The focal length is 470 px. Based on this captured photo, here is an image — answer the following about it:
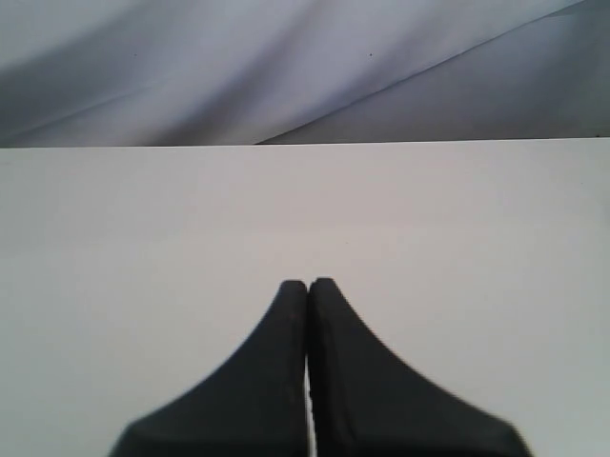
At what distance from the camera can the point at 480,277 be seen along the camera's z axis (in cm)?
43.5

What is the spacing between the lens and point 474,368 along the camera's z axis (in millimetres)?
346

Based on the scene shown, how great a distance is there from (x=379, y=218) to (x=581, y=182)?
0.913 feet

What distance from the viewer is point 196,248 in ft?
1.557

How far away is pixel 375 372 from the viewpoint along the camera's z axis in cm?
7.3

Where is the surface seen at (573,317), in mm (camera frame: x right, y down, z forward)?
(223, 91, 391)

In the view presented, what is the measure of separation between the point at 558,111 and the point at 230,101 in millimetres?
715

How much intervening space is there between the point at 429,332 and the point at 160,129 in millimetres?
751

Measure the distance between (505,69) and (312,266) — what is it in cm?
75.5

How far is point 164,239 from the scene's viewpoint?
1.601ft

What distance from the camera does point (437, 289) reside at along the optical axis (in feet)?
1.377

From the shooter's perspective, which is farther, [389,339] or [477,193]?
[477,193]

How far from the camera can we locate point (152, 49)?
891mm

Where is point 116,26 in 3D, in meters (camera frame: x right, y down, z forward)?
(-0.339, -0.330, 0.861)

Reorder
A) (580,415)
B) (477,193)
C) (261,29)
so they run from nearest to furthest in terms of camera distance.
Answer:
(580,415) < (477,193) < (261,29)

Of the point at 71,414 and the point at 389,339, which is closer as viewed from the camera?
the point at 71,414

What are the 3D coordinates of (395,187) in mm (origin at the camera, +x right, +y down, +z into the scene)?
(115, -25, 587)

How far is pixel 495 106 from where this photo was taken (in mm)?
1021

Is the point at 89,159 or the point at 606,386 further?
the point at 89,159

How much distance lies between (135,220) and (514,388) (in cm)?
39.8

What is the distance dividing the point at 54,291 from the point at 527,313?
407 millimetres

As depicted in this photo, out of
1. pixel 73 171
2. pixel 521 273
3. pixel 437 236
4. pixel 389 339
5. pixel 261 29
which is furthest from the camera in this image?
pixel 261 29

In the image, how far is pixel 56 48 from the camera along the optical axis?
0.865 m
